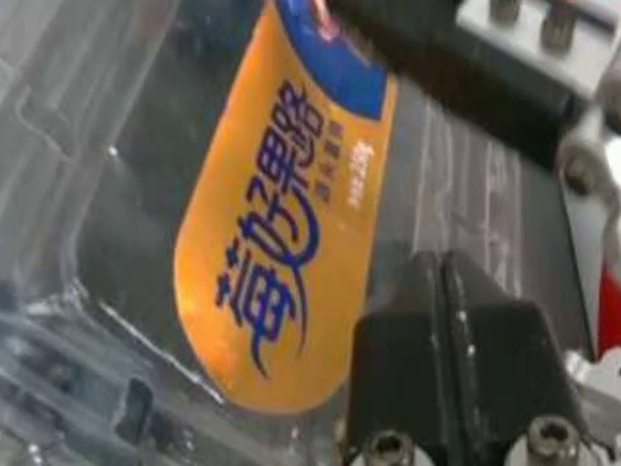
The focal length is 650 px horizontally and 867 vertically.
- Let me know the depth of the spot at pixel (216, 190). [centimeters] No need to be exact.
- 15 centimeters
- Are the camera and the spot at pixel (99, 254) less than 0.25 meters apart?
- Yes
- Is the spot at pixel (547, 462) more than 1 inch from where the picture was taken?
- Yes
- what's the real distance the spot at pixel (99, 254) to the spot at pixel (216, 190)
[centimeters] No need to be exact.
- 3 centimeters
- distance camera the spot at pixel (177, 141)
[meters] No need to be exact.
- 0.15 meters
